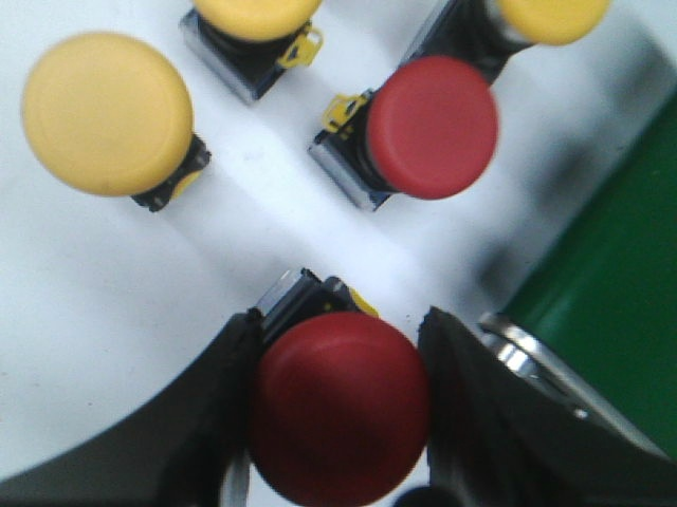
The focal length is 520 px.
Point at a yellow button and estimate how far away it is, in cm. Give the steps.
Pixel: (109, 108)
Edge pixels: (107, 33), (107, 194)
Apparent size = 194 - 33 = 161 px
Real size: about 3.8 cm
Distance from the camera = focal length * real size / apparent size = 520 * 3.8 / 161 = 12.3 cm
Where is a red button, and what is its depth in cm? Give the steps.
Pixel: (434, 116)
Edge pixels: (432, 57), (432, 199)
Apparent size = 199 - 57 = 142 px
Real size: about 3.8 cm
Distance from the camera = focal length * real size / apparent size = 520 * 3.8 / 142 = 13.9 cm
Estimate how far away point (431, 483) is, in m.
0.11
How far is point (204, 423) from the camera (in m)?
0.08
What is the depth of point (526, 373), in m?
0.16
